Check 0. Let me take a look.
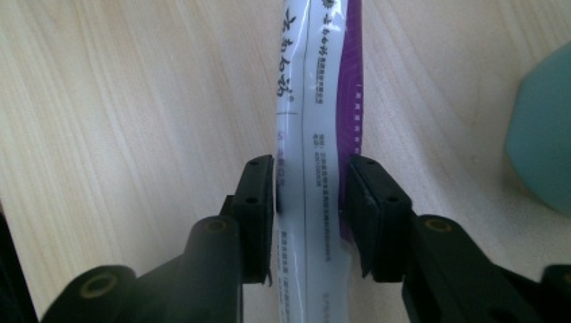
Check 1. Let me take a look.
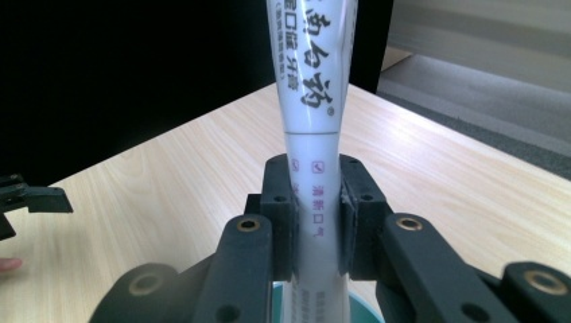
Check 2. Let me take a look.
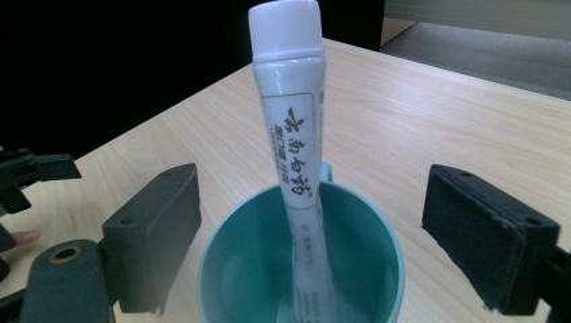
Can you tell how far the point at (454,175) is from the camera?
8.7 centimetres
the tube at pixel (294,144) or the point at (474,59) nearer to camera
the tube at pixel (294,144)
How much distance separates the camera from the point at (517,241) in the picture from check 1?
25.2 centimetres
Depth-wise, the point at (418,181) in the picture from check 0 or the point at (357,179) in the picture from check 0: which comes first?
the point at (357,179) in the picture from check 0
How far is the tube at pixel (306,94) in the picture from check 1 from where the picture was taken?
7.3 centimetres
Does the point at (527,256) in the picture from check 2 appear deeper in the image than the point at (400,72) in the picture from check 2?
no
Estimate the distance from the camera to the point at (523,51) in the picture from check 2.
150.6 centimetres
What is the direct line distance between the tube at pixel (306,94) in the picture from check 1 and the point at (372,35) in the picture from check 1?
118.5 centimetres
